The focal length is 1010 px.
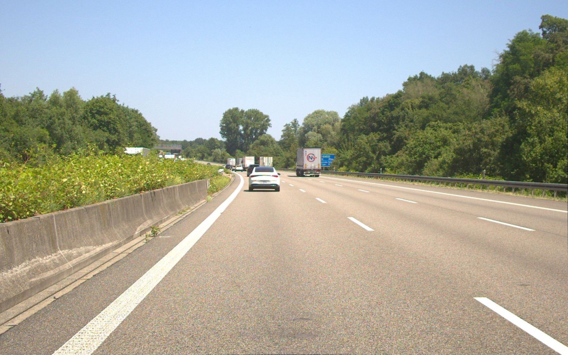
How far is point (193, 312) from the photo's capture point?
1063 centimetres

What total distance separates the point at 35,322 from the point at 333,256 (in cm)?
808

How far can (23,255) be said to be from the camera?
1166 centimetres

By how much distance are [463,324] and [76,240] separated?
681cm

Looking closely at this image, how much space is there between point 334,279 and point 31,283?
165 inches

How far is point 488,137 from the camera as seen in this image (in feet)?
262

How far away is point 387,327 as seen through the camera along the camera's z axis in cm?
964

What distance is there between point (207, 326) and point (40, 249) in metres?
3.66

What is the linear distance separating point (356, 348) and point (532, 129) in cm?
6168

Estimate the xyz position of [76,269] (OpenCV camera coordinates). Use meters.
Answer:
(-2.78, 1.28, 13.73)

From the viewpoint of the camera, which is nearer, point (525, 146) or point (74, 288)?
point (74, 288)

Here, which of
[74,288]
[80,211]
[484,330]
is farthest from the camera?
[80,211]

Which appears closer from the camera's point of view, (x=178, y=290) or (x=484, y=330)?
(x=484, y=330)

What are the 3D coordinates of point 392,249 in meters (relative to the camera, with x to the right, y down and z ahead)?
(2.00, 1.36, 18.32)

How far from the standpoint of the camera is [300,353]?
8248 mm

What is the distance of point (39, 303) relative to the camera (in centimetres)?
1121

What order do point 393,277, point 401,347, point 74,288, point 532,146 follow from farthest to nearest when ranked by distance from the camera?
point 532,146, point 393,277, point 74,288, point 401,347

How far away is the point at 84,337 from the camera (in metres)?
9.00

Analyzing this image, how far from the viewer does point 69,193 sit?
15062mm

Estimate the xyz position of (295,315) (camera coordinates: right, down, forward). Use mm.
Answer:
(132, 1445, 10404)

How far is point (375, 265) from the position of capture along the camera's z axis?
1556cm

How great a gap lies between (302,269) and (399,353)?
6.73 m

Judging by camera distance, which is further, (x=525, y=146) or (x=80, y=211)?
(x=525, y=146)
